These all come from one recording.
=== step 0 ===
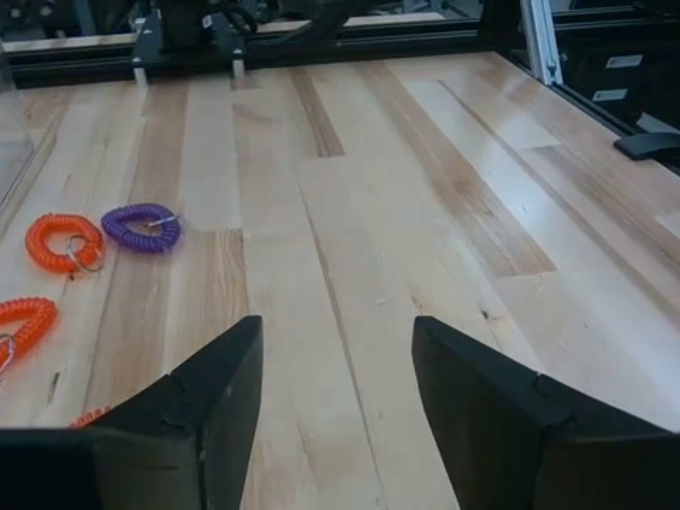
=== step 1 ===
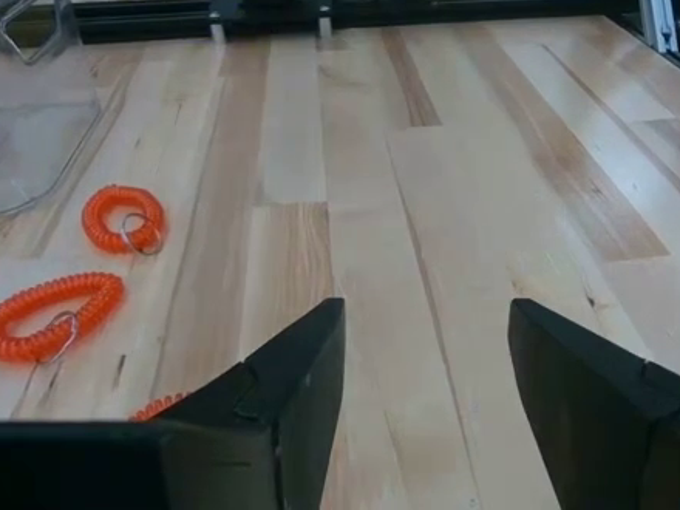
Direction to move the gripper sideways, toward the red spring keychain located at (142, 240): left.
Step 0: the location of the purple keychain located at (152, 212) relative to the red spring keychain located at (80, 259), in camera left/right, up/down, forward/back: 3.3 centimeters to the right, 3.1 centimeters up and 3.3 centimeters forward
